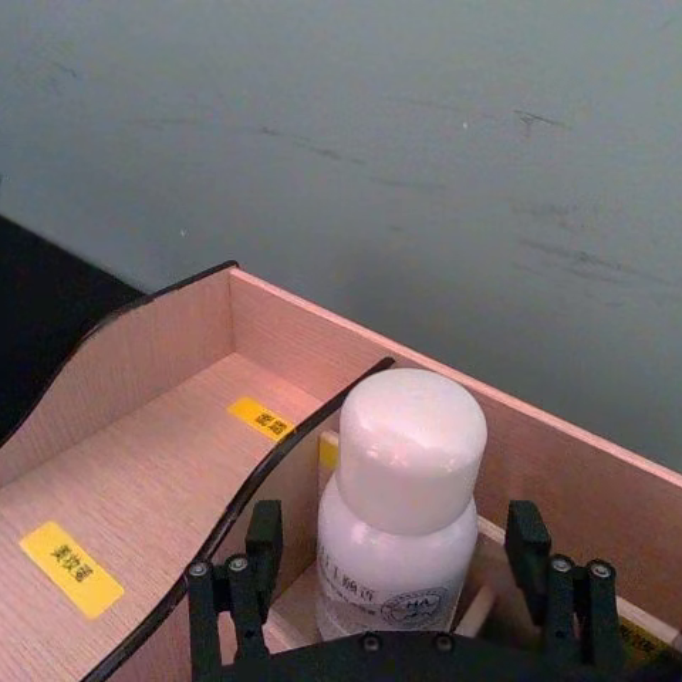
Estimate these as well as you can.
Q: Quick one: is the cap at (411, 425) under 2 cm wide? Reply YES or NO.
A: NO
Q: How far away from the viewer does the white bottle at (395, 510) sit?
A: 13.0 cm
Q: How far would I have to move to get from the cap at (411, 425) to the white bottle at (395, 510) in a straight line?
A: 2.1 cm
